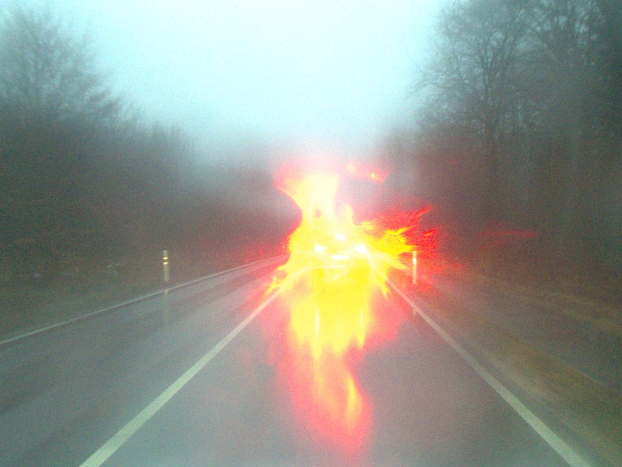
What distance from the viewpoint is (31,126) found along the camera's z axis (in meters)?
32.5

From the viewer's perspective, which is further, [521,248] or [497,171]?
[497,171]

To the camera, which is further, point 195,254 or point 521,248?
point 521,248

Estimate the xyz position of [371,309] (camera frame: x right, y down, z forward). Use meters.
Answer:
(1.75, 2.10, 21.11)

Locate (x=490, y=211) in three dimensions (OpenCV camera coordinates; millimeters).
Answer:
(10739, -1285, 43140)

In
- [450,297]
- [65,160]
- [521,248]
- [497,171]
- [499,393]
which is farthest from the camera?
[497,171]

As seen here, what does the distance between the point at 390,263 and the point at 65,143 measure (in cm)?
1662

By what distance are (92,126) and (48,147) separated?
220 cm

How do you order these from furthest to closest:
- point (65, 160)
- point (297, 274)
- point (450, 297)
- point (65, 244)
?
point (65, 244)
point (65, 160)
point (297, 274)
point (450, 297)

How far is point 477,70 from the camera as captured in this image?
25.5 metres

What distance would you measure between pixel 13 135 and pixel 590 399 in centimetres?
2778

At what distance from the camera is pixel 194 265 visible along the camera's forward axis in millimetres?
24770

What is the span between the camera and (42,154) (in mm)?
32797

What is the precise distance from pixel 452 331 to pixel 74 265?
2554cm

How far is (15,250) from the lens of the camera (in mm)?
36040

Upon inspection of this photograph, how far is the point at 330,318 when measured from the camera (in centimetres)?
2113

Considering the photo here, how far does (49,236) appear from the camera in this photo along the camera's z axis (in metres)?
34.5

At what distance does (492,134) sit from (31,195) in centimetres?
2529

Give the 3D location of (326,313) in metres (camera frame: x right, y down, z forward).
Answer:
(0.45, 2.23, 21.26)

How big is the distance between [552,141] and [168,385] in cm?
3120

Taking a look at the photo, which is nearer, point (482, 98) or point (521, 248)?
point (482, 98)

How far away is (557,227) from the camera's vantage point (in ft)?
105

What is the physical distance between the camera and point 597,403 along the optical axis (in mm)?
6723
